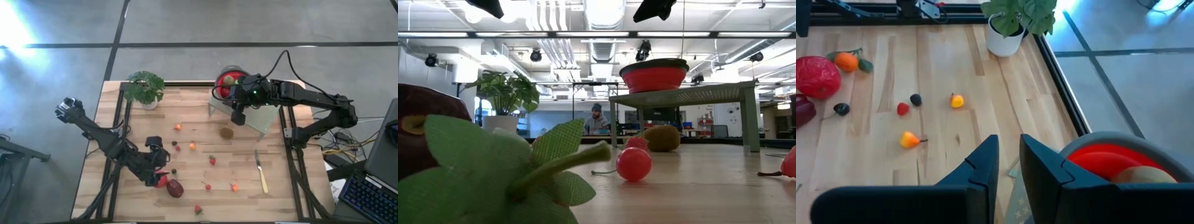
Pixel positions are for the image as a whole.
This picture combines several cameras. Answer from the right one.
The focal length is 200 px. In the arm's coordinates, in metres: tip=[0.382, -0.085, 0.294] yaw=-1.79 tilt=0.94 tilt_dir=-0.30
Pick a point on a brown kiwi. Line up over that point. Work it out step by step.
Brown kiwi: at (1144, 176)
Spot straight below the gripper: (981, 212)
Error right in the image ≈ 0.151 m
Error up in the image ≈ 0.012 m
Image right, in the arm's axes = (cos(yaw), sin(yaw)) = (cos(-1.79), sin(-1.79)) = (-0.217, -0.976)
Image up, in the arm's axes = (-sin(yaw), cos(yaw)) = (0.976, -0.217)
Move = error right × image right + error up × image up = 0.151 × (-0.217, -0.976) + 0.012 × (0.976, -0.217) = (-0.021, -0.150) m
New position = tip + move = (0.382, -0.085) + (-0.021, -0.150) = (0.361, -0.235) m
Length of the move = √((-0.021)² + (-0.150)²) = 0.151 m
Lined up to begin with (within 0.02 m)? 0.151 ≥ 0.02, so no
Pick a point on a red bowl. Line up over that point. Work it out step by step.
Red bowl: at (1107, 158)
Spot straight below the gripper: (981, 212)
Error right in the image ≈ 0.143 m
Error up in the image ≈ 0.043 m
Image right, in the arm's axes = (cos(yaw), sin(yaw)) = (cos(-1.79), sin(-1.79)) = (-0.217, -0.976)
Image up, in the arm's axes = (-sin(yaw), cos(yaw)) = (0.976, -0.217)
Move = error right × image right + error up × image up = 0.143 × (-0.217, -0.976) + 0.043 × (0.976, -0.217) = (0.011, -0.149) m
New position = tip + move = (0.382, -0.085) + (0.011, -0.149) = (0.393, -0.234) m
Length of the move = √(0.011² + (-0.149)²) = 0.149 m
Lined up to begin with (within 0.02 m)? 0.149 ≥ 0.02, so no
